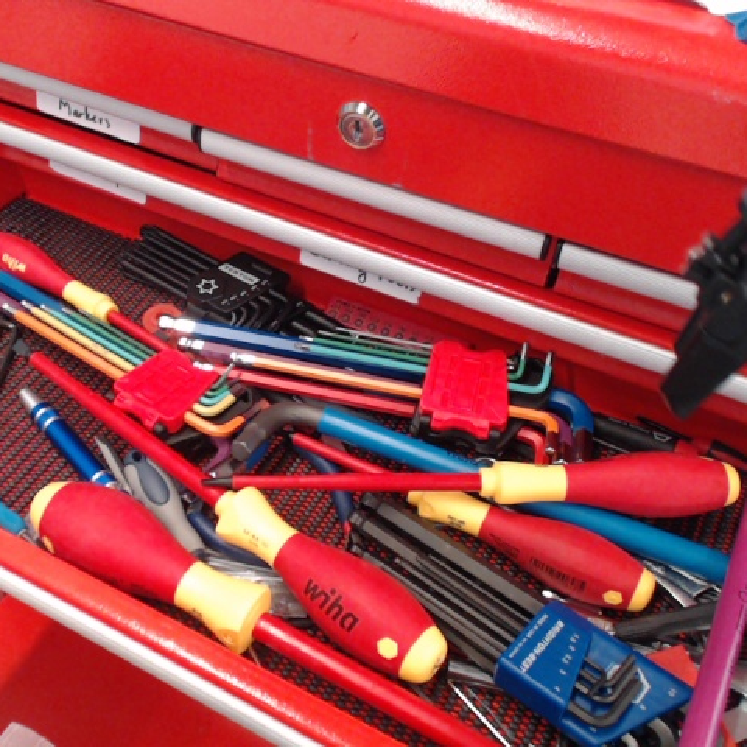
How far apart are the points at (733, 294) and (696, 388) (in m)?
0.04
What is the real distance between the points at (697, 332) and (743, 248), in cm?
2.7
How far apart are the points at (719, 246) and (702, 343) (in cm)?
2.7
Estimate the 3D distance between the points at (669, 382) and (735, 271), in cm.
3.9
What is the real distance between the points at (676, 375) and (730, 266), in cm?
3.6
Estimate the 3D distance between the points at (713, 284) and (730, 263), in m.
0.007
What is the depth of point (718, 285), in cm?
25.4
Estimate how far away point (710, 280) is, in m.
0.25
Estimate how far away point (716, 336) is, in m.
0.25
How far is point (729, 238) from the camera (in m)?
0.25
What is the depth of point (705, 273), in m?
0.25
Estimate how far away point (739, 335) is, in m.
0.25
